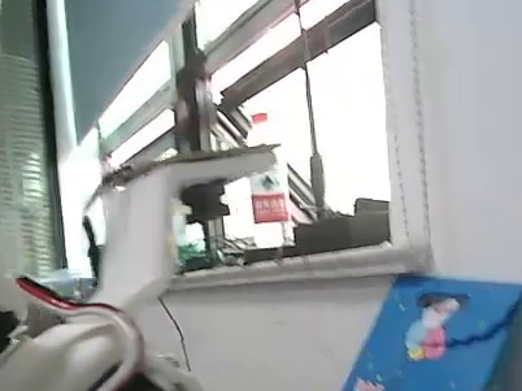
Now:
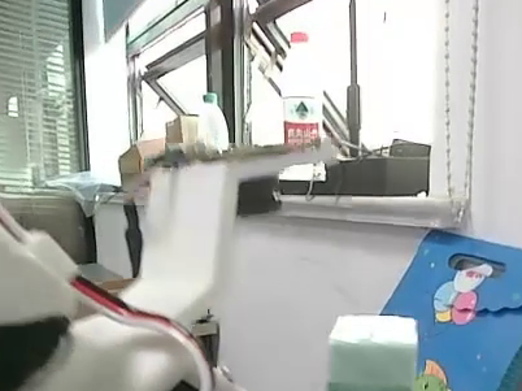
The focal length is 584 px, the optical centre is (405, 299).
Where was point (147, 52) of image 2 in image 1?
[119, 150]
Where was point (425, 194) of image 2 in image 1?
[387, 242]
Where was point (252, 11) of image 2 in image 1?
[217, 102]
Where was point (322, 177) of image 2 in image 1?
[291, 242]
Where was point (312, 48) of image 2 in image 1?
[272, 126]
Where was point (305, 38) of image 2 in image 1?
[265, 117]
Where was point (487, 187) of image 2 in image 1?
[444, 228]
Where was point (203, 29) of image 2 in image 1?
[172, 125]
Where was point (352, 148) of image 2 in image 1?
[318, 211]
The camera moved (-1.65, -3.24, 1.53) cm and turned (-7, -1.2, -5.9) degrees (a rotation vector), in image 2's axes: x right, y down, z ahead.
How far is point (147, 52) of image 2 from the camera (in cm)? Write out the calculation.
Same point in image 1: (119, 150)
Lens distortion: small
Without the rotation = (119, 150) rotated by (7, 1.2, 5.9) degrees = (143, 44)
Shift in y = 44 - 52 = -8 px, too small to triangulate
Depth by eye ~ 179.1 cm
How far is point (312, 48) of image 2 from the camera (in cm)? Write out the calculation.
Same point in image 1: (272, 126)
Lens distortion: small
Without the rotation = (272, 126) rotated by (7, 1.2, 5.9) degrees = (302, 33)
Shift in y = 33 - 48 = -15 px
Pixels from centre = 33 - 299 = -266 px
Depth = (focal length * move down - pixels from centre * move ahead) / shift = (584 * (-3.24) - (-266) * 1.53) / (-15) = (-1892.16 - (-406.98)) / (-15) = -1485.18 / (-15) = 99.0 cm
